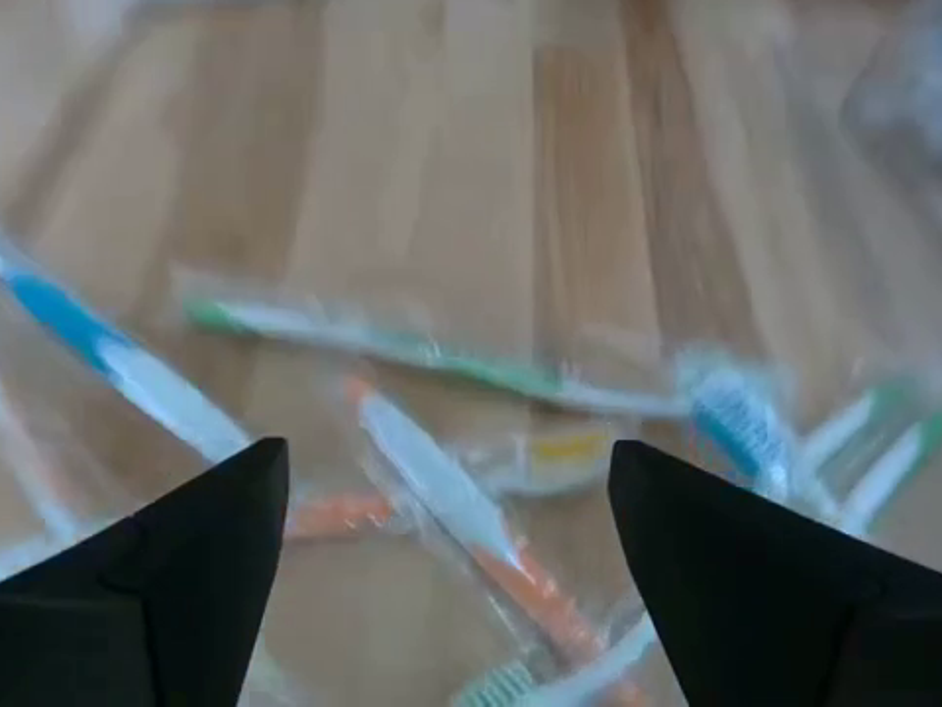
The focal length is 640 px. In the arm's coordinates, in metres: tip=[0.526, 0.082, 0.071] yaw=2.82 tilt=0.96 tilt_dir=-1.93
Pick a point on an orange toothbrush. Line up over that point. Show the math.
Orange toothbrush: at (448, 489)
Going straight down, the gripper lands at: (417, 582)
Error right in the image: about 0.009 m
Error up in the image: about 0.024 m
Image right, in the arm's axes = (cos(yaw), sin(yaw)) = (cos(2.82), sin(2.82)) = (-0.949, 0.316)
Image up, in the arm's axes = (-sin(yaw), cos(yaw)) = (-0.316, -0.949)
Move = error right * image right + error up * image up = 0.009 * (-0.949, 0.316) + 0.024 * (-0.316, -0.949) = (-0.016, -0.020) m
New position = tip + move = (0.526, 0.082) + (-0.016, -0.020) = (0.510, 0.062) m
Distance to move = sqrt((-0.016)^2 + (-0.020)^2) = 0.026 m
Lined up already (within 0.02 m)? 0.026 >= 0.02, so no
